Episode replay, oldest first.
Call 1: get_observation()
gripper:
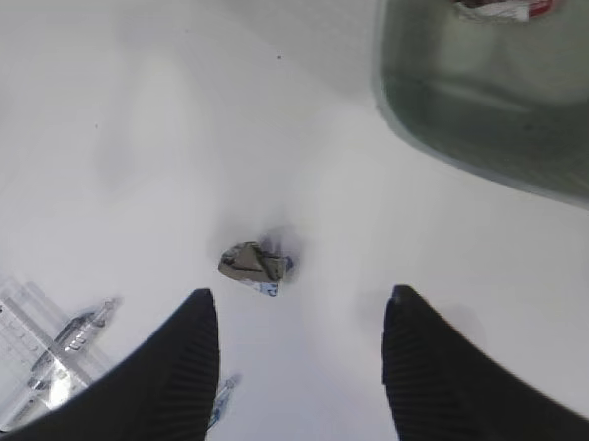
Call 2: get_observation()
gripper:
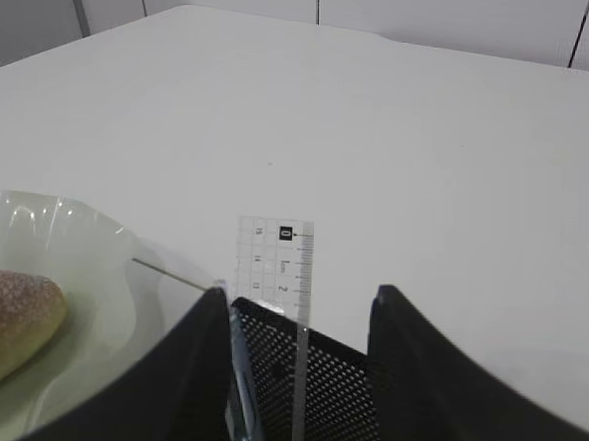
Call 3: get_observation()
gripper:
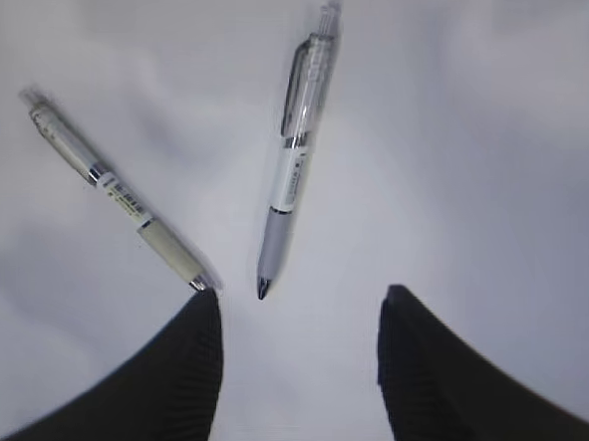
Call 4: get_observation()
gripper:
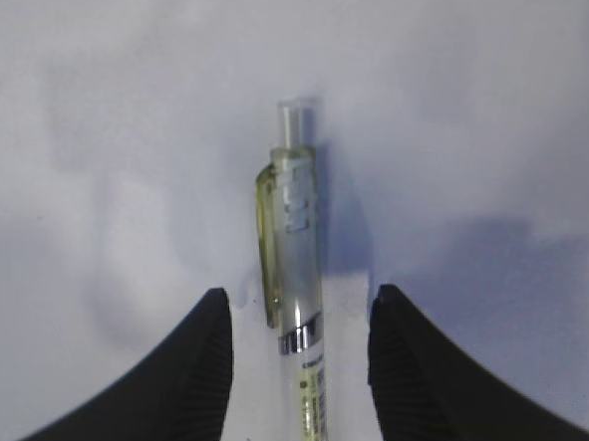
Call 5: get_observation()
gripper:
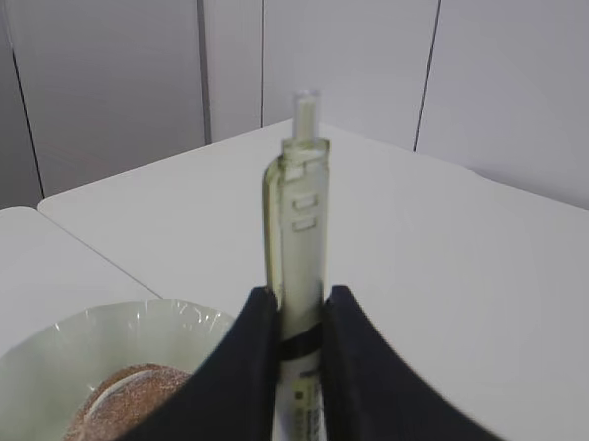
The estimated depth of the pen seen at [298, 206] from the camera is 10.4 centimeters.
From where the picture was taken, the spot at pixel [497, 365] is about 47.1 centimeters away.
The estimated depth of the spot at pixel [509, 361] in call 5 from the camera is 47.7 centimeters.
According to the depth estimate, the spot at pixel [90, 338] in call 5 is 42.1 centimeters from the camera.
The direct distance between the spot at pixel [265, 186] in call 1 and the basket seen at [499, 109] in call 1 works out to 13.3 centimeters.
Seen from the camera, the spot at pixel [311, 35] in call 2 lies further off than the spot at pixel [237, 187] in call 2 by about 35.6 centimeters.
